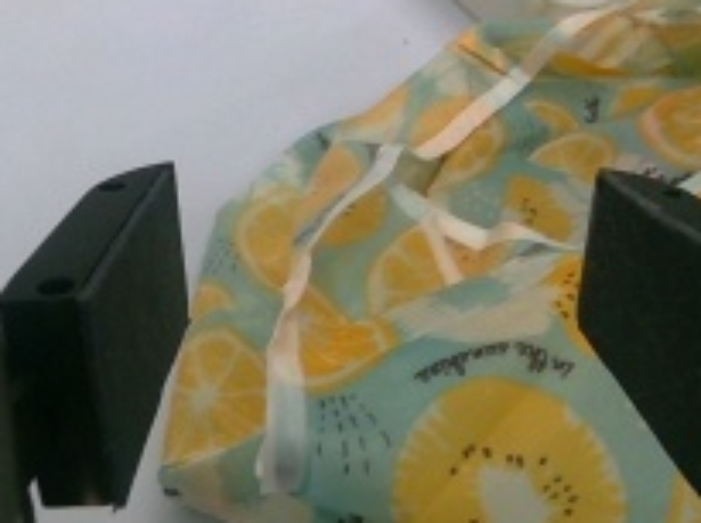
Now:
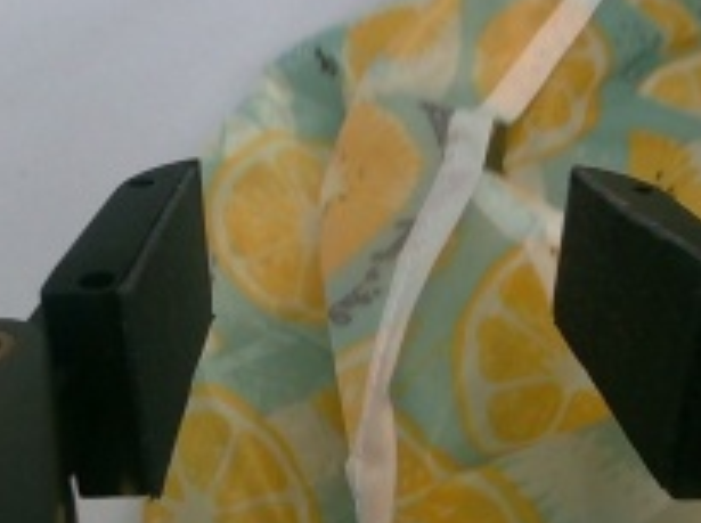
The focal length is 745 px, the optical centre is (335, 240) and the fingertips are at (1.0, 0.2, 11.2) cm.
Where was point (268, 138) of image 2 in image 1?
[282, 189]
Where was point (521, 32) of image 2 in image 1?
[445, 116]
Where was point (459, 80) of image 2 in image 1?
[399, 140]
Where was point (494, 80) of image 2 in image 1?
[421, 140]
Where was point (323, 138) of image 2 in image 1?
[308, 175]
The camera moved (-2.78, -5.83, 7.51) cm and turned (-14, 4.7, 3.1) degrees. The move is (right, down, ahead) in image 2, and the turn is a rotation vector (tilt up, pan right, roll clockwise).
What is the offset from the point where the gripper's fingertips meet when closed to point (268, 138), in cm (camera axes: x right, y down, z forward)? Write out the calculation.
Same point in image 1: (282, 189)
Lens distortion: small
Without the rotation = (282, 189) rotated by (14, -4.7, -3.1) degrees = (208, 3)
Disparity in y = 3 - 138 = -135 px
Pixels from centre = 3 - 240 = -237 px
Depth = (focal length × move down - pixels from centre × move ahead) / disparity = (745 × (-5.83) - (-237) × 7.51) / (-135) = (-4343.35 - (-1779.87)) / (-135) = -2563.48 / (-135) = 19.0 cm
Right of the camera = (x - centre x) × depth / focal length = (268 - 335) × 19.0 / 745 = -1.7 cm
Down from the camera = (y - centre y) × depth / focal length = (138 - 240) × 19.0 / 745 = -2.6 cm
Offset = (right, down, depth) - fingertips = (-1.7, -2.6, 19.0) - (1.0, 0.2, 11.2) = (-2.7, -2.8, 7.8) cm
Between the fingers? no
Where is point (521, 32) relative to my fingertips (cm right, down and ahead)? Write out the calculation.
Same point in image 1: (445, 116)
Lens distortion: small
Without the rotation = (445, 116) rotated by (14, -4.7, -3.1) degrees = (376, -86)
Disparity in x = 376 - 521 = -145 px
Pixels from centre = 376 - 335 = 41 px
Depth = (focal length × move right - pixels from centre × move ahead) / disparity = (745 × (-2.78) - 41 × 7.51) / (-145) = (-2071.1 - 307.91) / (-145) = -2379.01 / (-145) = 16.4 cm
Right of the camera = (x - centre x) × depth / focal length = (521 - 335) × 16.4 / 745 = 4.1 cm
Down from the camera = (y - centre y) × depth / focal length = (32 - 240) × 16.4 / 745 = -4.6 cm
Offset = (right, down, depth) - fingertips = (4.1, -4.6, 16.4) - (1.0, 0.2, 11.2) = (3.1, -4.8, 5.2) cm
Between the fingers? no
